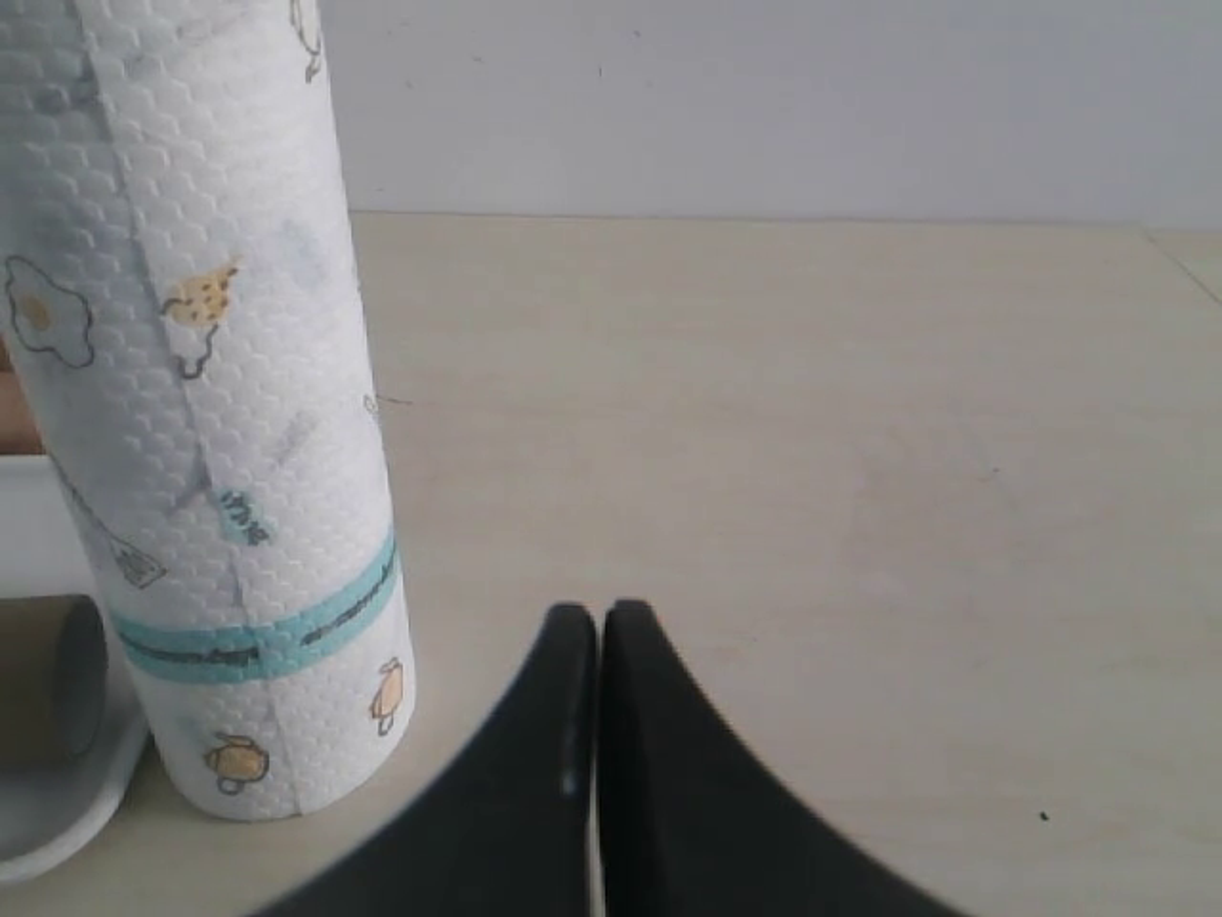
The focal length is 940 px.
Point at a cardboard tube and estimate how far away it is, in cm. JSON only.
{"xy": [52, 639], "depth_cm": 28.8}
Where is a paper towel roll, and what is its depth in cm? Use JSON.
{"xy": [184, 323], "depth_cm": 20.1}
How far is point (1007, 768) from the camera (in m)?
0.307
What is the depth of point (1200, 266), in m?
0.624
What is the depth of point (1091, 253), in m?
0.638
